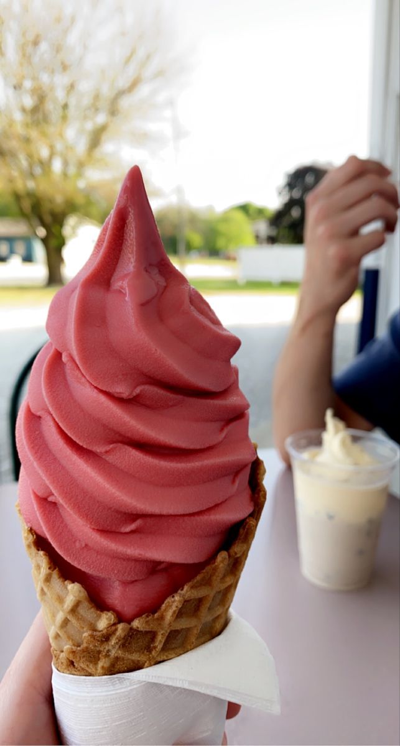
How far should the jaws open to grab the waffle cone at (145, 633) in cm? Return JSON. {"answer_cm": 7.2}
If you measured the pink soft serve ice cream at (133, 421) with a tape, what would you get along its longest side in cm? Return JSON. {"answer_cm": 15.6}
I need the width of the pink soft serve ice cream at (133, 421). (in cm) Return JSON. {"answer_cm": 8.0}
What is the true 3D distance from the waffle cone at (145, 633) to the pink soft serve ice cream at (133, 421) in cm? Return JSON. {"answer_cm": 7.3}
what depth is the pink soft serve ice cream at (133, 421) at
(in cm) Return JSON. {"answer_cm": 26.0}
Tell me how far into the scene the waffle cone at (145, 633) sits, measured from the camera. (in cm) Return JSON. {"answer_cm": 26.0}
